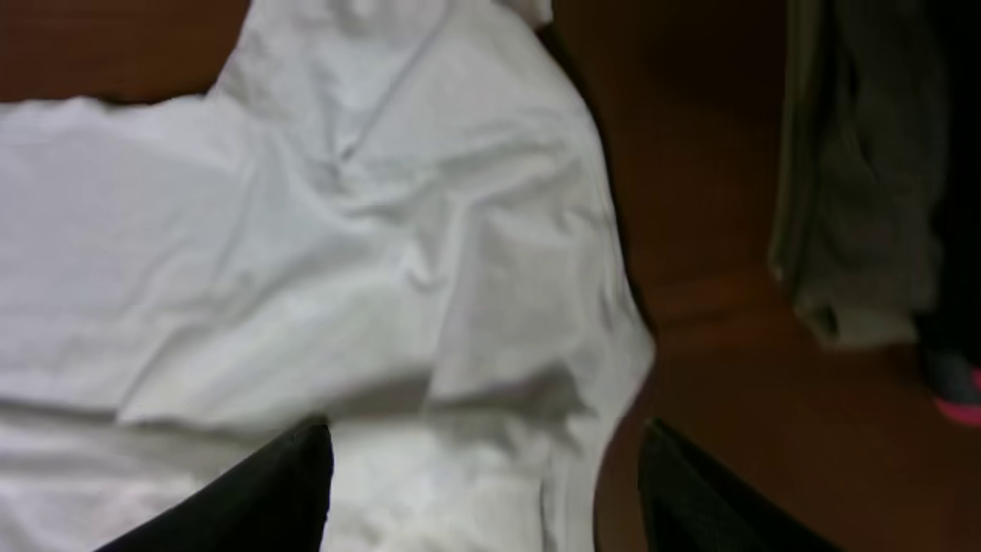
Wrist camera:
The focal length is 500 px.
In the wrist camera view, aligning the jaws with the grey garment at [859, 169] takes a move of 15.8 centimetres to the right and 2.4 centimetres up.
The approach-axis offset between the TCP and the grey garment at [859, 169] is 13.9 centimetres.
